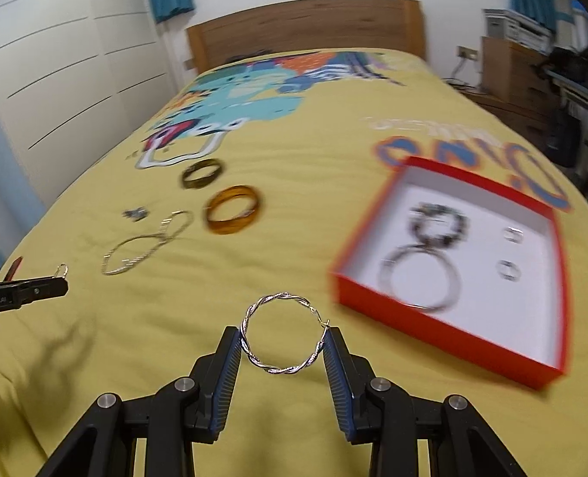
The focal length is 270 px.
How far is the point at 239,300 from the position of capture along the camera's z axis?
0.727 ft

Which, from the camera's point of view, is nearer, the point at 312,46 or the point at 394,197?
the point at 394,197

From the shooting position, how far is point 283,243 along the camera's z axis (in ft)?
0.862

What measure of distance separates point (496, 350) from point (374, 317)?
97mm

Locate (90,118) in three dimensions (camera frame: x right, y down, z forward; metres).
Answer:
(-1.067, -0.685, 1.002)

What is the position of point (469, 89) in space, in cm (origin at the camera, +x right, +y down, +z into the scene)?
(111.5, -98.3, 121.6)

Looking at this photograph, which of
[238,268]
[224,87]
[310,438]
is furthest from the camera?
[224,87]

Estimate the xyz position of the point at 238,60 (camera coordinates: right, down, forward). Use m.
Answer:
(-0.354, -1.226, 1.481)

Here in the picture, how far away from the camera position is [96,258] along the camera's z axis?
31.5cm

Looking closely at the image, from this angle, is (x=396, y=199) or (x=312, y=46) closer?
(x=396, y=199)

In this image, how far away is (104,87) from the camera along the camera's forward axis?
104.3 centimetres

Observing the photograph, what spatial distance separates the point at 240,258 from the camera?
0.848ft

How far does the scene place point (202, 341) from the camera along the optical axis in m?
0.195

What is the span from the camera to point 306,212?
290 mm

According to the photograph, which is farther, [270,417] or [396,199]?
[396,199]

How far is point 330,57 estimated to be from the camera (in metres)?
1.131

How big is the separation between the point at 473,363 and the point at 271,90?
0.996 m

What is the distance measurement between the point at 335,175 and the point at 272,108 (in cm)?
41.4

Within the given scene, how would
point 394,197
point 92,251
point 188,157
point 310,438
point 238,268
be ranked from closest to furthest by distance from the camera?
1. point 310,438
2. point 238,268
3. point 394,197
4. point 92,251
5. point 188,157

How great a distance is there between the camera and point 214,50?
1483 millimetres

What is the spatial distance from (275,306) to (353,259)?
0.247 feet

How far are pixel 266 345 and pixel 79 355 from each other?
0.222m

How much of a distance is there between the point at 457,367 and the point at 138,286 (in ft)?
1.045
